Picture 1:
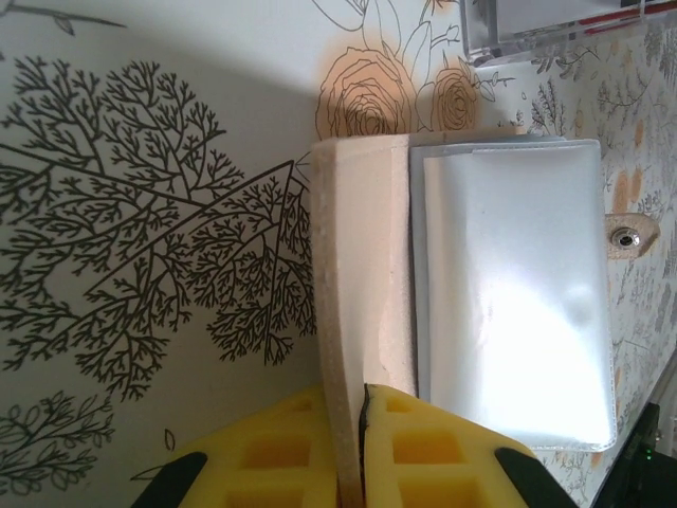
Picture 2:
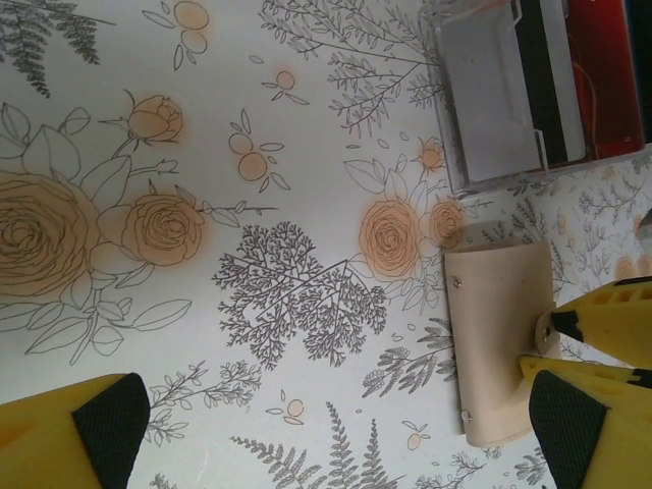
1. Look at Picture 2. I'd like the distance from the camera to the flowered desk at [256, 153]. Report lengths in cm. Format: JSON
{"estimate_cm": 16.3}
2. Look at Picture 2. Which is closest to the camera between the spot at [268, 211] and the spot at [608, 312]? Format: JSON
{"estimate": "spot at [268, 211]"}
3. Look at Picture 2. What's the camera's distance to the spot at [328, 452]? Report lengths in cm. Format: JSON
{"estimate_cm": 17.4}
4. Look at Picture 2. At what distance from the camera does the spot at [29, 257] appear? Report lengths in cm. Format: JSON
{"estimate_cm": 12.2}
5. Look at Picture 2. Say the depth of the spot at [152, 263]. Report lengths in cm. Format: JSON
{"estimate_cm": 14.0}
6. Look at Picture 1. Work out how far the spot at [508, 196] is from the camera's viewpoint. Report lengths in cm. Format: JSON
{"estimate_cm": 11.4}
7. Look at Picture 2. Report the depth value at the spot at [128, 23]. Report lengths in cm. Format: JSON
{"estimate_cm": 14.0}
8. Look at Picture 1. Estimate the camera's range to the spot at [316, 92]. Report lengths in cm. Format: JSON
{"estimate_cm": 9.8}
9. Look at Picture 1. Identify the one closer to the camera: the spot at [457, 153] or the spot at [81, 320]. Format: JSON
{"estimate": "spot at [81, 320]"}
